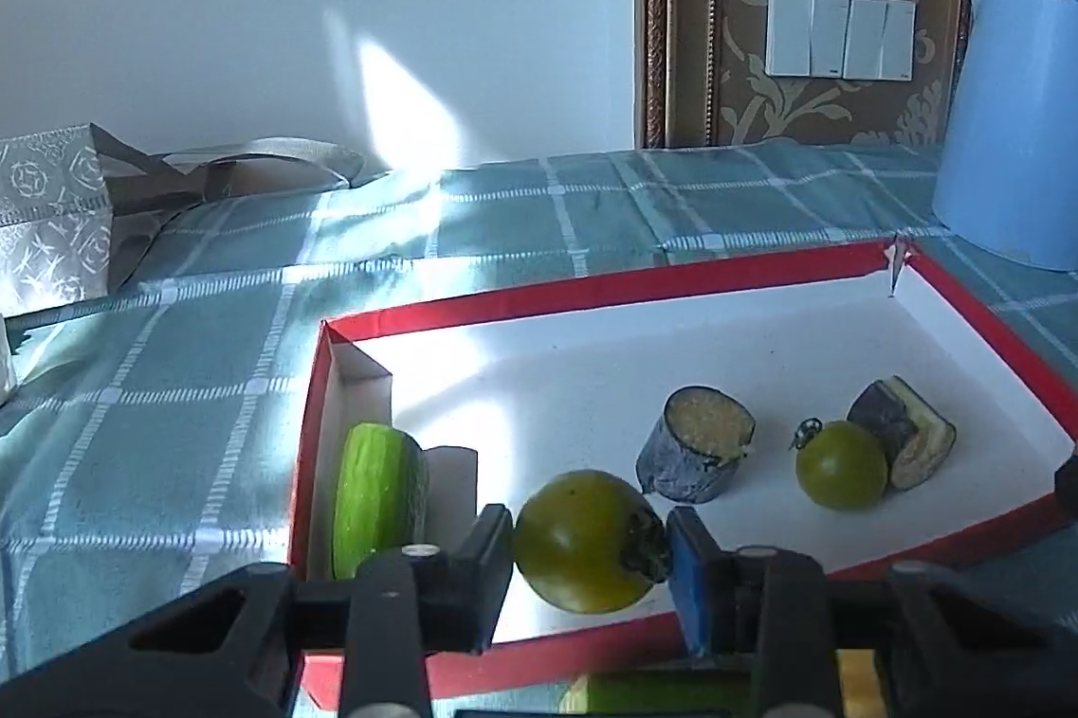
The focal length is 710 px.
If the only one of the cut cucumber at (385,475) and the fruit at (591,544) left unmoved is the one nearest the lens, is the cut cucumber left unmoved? No
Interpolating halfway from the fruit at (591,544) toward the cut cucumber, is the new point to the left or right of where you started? Left
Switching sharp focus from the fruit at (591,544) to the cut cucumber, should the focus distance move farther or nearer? Farther
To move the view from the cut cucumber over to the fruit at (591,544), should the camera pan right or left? Right
